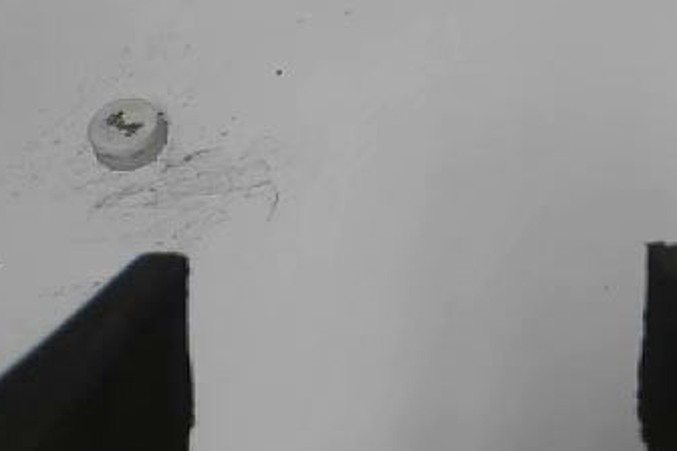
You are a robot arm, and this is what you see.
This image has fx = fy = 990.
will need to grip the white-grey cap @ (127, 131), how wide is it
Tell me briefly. The white-grey cap @ (127, 131) has a width of 1.2 inches.
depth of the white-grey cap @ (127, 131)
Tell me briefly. The z-distance from the camera to the white-grey cap @ (127, 131) is 15.7 inches.
